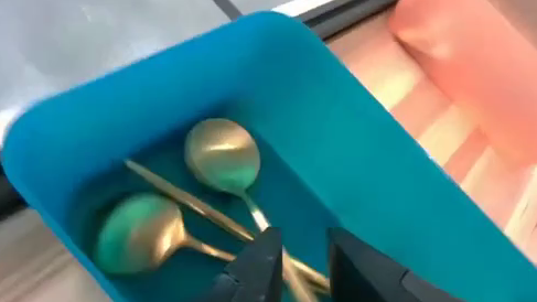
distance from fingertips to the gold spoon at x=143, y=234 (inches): 3
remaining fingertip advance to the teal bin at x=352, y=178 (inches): 3
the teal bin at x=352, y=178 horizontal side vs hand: right
